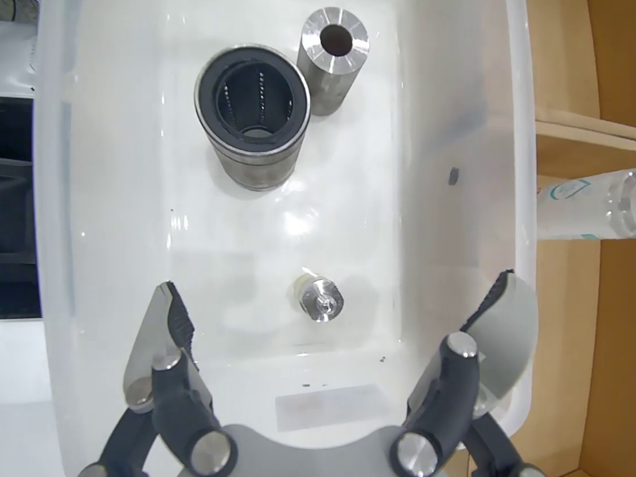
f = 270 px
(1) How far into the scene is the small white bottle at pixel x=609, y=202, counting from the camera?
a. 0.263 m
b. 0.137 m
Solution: b
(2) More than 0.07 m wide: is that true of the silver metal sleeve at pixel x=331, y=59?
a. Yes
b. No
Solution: b
